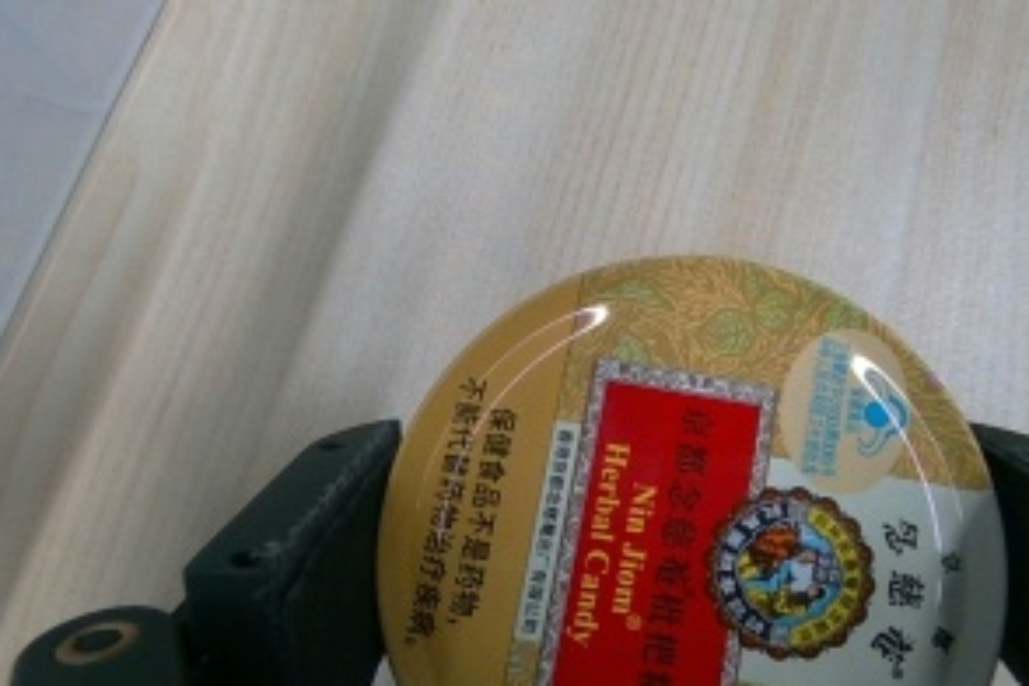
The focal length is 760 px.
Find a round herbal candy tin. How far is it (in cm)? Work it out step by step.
Position in the image: (694, 568)
Opposite edges: (383, 547), (1002, 547)
Apparent size = 1002 - 383 = 619 px
Physical size ≈ 6.2 cm
Distance from the camera = focal length * physical size / apparent size = 760 * 6.2 / 619 = 7.6 cm
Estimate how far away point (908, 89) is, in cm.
12.4
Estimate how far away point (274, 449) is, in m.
0.11
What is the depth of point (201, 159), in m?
0.12
